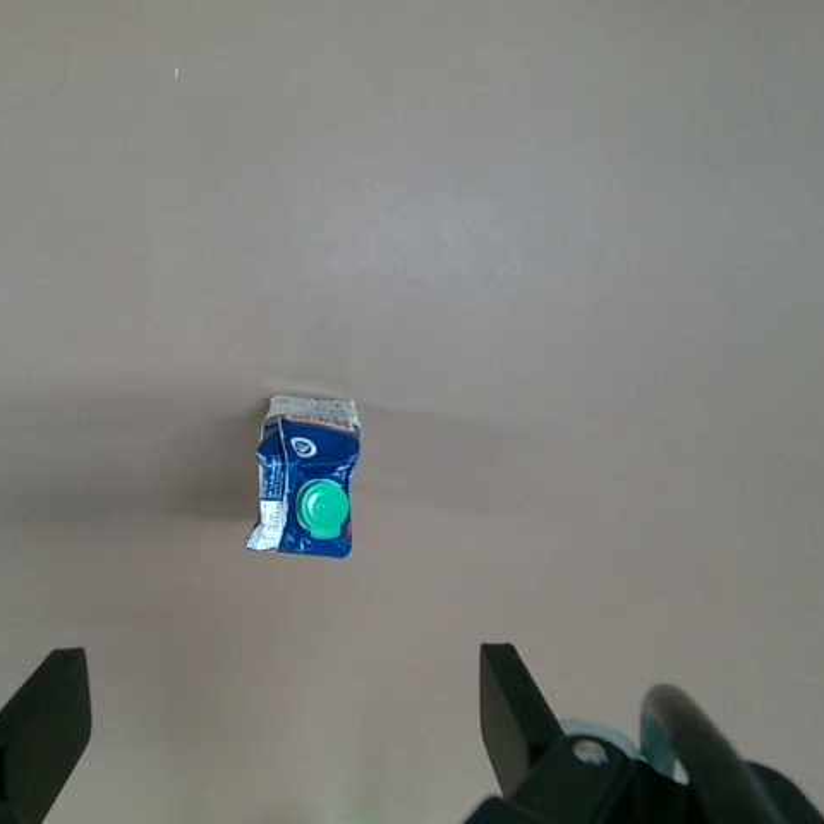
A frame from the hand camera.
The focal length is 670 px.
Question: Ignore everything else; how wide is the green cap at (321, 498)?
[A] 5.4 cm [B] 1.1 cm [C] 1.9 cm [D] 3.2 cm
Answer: [D]

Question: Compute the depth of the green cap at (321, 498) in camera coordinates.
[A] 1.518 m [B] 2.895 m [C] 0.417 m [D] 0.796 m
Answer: [C]

